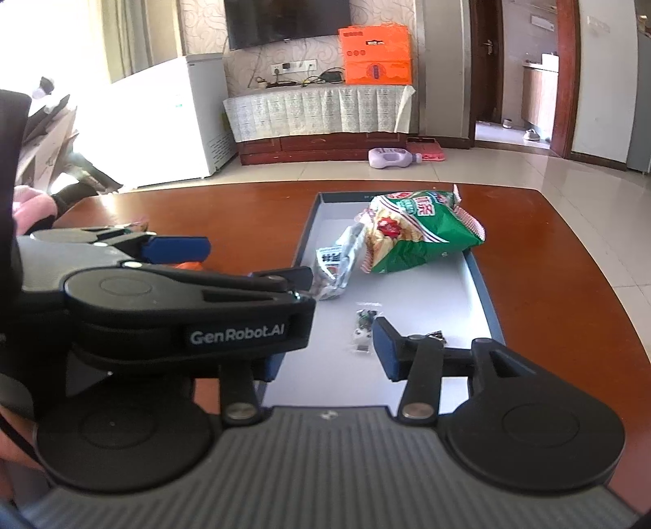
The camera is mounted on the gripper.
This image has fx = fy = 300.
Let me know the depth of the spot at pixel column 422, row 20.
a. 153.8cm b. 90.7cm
a.

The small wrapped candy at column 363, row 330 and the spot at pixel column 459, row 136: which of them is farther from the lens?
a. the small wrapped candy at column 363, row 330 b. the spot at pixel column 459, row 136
b.

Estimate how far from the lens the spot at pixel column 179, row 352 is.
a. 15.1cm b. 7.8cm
b.

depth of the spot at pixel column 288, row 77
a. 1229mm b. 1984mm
b.

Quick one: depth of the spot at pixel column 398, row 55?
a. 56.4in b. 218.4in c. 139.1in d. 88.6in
a.

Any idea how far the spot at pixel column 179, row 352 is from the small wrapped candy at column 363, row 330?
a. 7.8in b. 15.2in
a.

